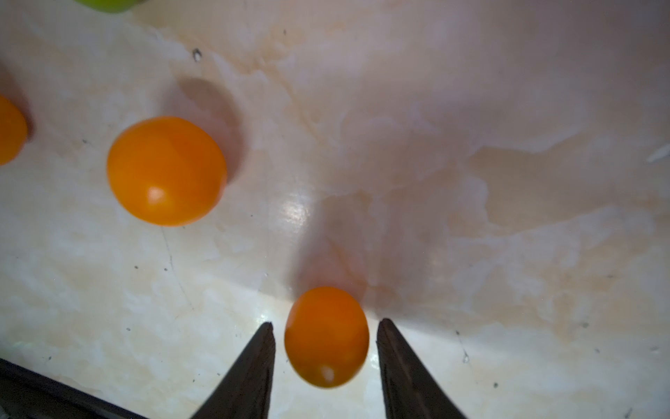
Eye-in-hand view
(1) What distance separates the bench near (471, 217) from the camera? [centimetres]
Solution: 8.2 centimetres
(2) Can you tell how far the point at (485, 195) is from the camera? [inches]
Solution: 3.1 inches
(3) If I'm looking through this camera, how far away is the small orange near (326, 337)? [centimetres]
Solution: 8.1 centimetres
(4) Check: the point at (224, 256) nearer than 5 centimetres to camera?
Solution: no
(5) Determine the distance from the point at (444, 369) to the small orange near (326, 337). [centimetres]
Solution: 6.5 centimetres
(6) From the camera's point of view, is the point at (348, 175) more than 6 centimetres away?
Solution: yes
